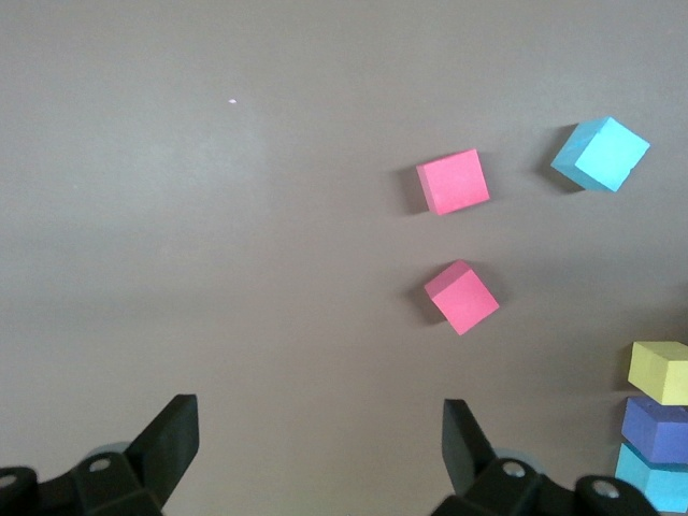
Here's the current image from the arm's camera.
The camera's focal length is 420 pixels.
[request] Let me know whether the light blue cube at (598, 156) exceeds 3 centimetres in width. Return a boolean.
[reply] true
[request] quick check: the light blue block at (662, 483) or the light blue cube at (598, 156) closer to cam?
[reply] The light blue cube, I think.
[request] Straight-line distance, the yellow block at (658, 373) to the light blue block at (662, 483)? Roughly is fine.
[reply] Approximately 15 centimetres.
[request] Need depth of the yellow block at (658, 373) from the camera. Roughly is fine.
[reply] 52 centimetres, roughly.
